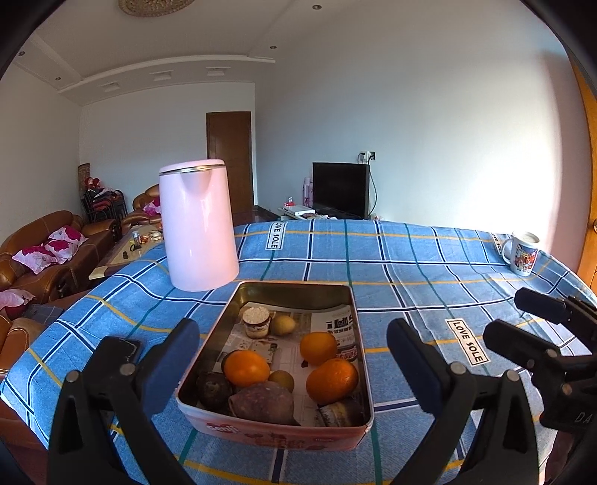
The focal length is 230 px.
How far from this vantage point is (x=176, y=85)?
2917 mm

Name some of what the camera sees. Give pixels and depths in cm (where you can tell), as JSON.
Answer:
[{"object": "tall pink kettle", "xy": [198, 228], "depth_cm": 33.9}, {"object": "printed mug", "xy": [521, 251]}, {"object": "pink metal tin", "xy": [274, 434], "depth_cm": 12.3}, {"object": "small paper cup", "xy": [255, 321], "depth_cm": 25.3}]

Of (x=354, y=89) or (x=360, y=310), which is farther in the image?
(x=354, y=89)

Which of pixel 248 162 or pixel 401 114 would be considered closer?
pixel 401 114

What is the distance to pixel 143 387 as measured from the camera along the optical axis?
5.5 cm

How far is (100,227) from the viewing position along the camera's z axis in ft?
7.69

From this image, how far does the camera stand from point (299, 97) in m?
2.40

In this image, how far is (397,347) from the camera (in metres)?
0.09

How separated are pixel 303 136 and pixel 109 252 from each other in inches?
96.39

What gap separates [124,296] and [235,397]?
0.28 m

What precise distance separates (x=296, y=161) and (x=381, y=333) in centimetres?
289.5

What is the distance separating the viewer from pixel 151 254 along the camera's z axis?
43.4cm

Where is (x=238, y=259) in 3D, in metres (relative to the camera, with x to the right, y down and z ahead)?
(-0.114, 0.010, 0.482)

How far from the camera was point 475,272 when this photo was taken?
1.285ft

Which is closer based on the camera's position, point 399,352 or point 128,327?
point 399,352

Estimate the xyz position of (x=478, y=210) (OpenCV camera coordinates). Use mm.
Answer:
(1106, -268, 1002)

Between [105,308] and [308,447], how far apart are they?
1.086 ft

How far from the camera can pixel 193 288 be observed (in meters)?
0.36
